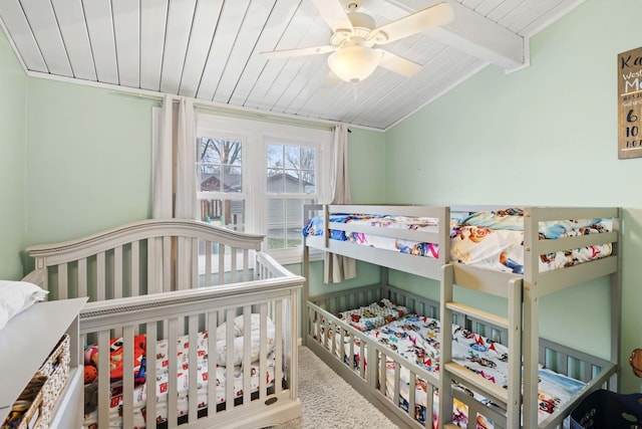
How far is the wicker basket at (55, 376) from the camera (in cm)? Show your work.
Edge pixels: (68, 335), (48, 409)
Real size ≈ 27.1 cm
Size in the image = √((68 - 48)² + (409 - 335)²) = 77 px
Focal length ≈ 290 px
Distance = focal length × real size / size in the image = 290 × 27.1 / 77 = 102.1 cm
